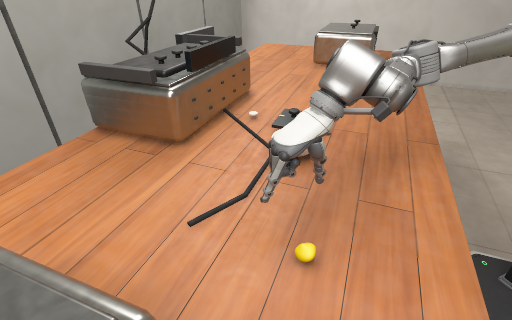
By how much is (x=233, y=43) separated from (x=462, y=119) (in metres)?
2.93

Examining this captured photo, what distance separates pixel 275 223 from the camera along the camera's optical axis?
2.261 ft

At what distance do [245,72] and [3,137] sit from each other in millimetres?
1363

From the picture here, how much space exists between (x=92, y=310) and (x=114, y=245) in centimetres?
35.6

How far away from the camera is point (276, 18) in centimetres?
441.5

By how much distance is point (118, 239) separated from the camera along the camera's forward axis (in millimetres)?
651

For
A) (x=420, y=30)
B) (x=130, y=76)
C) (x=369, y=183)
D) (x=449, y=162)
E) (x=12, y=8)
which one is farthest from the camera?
(x=420, y=30)

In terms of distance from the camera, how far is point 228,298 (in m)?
0.53

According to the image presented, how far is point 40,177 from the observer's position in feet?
2.83

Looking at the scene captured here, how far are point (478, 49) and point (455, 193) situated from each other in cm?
166.5

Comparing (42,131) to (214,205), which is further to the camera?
(42,131)

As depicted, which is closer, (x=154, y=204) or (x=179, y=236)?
(x=179, y=236)

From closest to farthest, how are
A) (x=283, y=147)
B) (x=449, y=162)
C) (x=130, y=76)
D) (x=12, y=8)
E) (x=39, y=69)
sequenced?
(x=283, y=147)
(x=130, y=76)
(x=12, y=8)
(x=39, y=69)
(x=449, y=162)

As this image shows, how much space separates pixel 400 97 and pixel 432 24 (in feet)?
13.85

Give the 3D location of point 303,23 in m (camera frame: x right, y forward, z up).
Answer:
(0.707, 4.308, 2.031)

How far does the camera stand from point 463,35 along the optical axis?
3.68 metres

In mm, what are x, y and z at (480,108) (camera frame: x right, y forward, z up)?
(2591, 3343, 594)

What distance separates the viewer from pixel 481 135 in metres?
2.77

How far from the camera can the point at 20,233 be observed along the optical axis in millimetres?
669

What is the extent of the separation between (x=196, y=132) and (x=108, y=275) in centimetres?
63.8

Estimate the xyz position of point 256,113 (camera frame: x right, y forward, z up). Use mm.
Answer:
(2, 1214, 195)

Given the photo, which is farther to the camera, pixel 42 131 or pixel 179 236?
pixel 42 131

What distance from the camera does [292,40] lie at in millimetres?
4486
